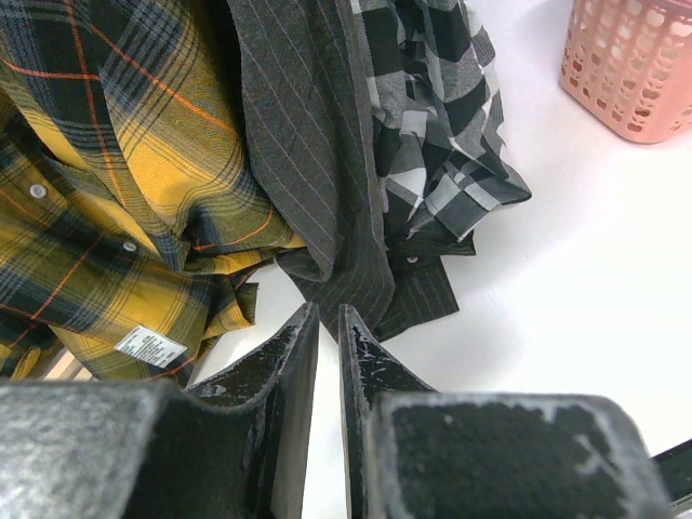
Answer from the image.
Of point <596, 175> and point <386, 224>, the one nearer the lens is point <386, 224>.
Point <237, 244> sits 28.0 cm from the camera.
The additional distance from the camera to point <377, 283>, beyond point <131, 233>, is 6.8 cm.
